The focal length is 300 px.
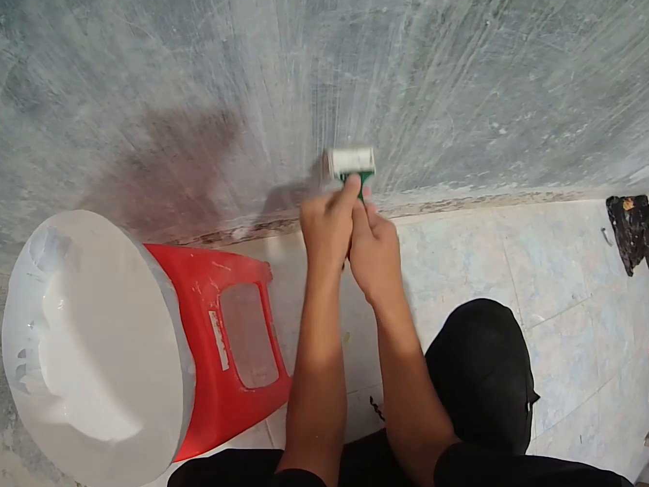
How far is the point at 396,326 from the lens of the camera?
334 millimetres

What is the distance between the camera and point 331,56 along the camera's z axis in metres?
0.253

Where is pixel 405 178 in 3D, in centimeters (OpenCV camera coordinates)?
(15.7, -12.8, 56.4)

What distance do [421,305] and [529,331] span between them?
393 millimetres

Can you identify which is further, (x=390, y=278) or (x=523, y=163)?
(x=523, y=163)

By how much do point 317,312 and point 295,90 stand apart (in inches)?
10.06

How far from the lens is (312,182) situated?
0.526m

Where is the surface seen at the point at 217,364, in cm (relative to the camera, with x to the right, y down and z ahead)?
(-10.8, 11.7, 26.6)

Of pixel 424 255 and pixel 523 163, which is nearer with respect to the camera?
pixel 523 163

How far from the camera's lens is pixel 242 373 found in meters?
0.652

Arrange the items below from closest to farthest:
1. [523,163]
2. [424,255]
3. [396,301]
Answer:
[396,301] → [523,163] → [424,255]

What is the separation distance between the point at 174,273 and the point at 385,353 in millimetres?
264

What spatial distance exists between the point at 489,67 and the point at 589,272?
40.71 inches

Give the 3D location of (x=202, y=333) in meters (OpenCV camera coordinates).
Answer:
(-0.117, 0.083, 0.257)

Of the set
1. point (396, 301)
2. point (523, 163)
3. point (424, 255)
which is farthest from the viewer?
point (424, 255)

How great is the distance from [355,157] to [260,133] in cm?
13.1

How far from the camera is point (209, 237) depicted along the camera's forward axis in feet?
2.210

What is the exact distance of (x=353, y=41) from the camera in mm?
236

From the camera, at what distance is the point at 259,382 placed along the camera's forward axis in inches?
26.13

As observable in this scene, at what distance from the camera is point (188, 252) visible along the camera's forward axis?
1.021ft

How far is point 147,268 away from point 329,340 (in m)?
0.236

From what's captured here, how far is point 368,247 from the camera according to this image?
1.113 feet
